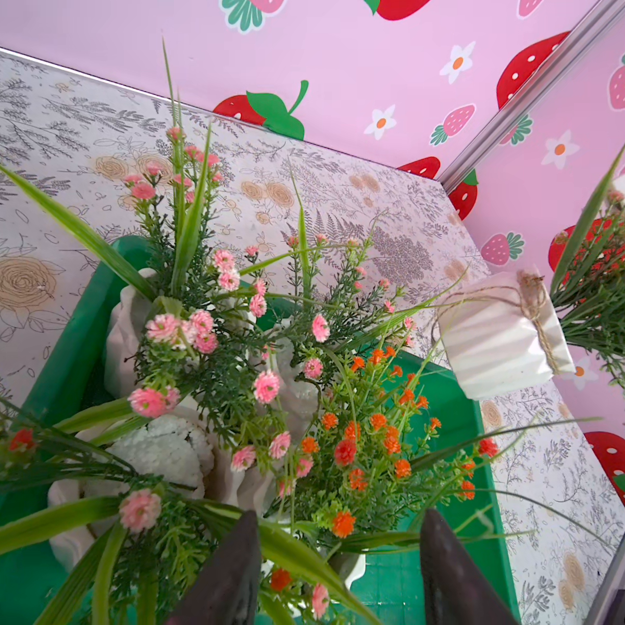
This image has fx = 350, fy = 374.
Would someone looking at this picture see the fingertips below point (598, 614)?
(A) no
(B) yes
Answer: (A) no
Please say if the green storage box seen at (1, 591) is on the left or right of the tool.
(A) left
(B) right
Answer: (A) left
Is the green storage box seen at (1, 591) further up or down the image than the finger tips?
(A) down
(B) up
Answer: (A) down
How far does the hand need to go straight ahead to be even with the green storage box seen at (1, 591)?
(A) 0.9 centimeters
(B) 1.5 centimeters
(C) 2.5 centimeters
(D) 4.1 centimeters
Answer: (D) 4.1 centimeters
